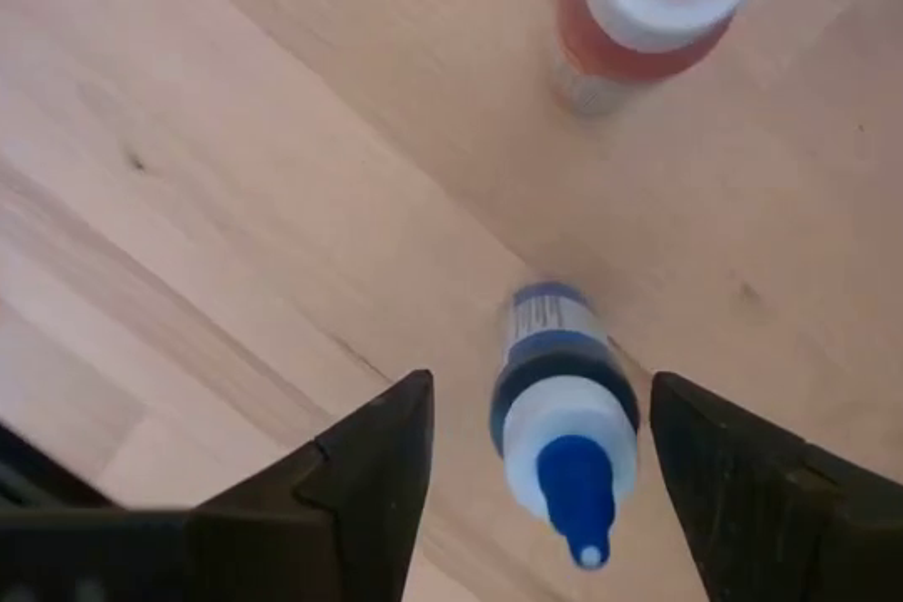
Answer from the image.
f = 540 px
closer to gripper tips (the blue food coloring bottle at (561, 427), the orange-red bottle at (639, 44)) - The blue food coloring bottle
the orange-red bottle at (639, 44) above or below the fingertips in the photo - Above
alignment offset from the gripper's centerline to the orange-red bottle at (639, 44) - Right: 14 mm, then up: 65 mm
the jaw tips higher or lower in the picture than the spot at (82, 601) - Higher
